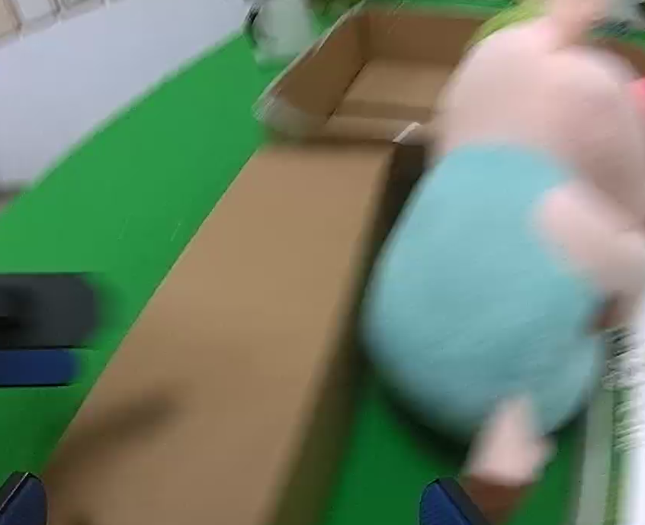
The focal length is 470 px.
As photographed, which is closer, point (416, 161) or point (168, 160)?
point (416, 161)

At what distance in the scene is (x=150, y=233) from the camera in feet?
1.284

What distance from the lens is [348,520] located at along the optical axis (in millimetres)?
199

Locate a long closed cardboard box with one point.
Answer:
[220,394]

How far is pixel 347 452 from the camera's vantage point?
22.7cm

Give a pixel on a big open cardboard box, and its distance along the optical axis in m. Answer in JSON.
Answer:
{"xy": [396, 74], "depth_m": 0.555}

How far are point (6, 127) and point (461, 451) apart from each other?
2596 mm

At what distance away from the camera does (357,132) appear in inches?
12.31

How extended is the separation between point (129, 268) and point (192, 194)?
0.338ft

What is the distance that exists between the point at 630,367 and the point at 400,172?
0.194 m

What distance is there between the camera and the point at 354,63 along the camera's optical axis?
545mm

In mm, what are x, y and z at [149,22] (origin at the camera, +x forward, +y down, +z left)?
(1465, -892, 566)

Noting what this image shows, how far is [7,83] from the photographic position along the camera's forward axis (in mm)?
1804

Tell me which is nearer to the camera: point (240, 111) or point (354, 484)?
point (354, 484)

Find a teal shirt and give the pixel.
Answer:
(518, 242)

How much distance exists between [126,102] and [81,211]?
151.8 centimetres

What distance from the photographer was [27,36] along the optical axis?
1.594 m

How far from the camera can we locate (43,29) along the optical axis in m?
1.564

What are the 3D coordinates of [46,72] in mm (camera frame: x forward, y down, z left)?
(1710, -901, 1150)
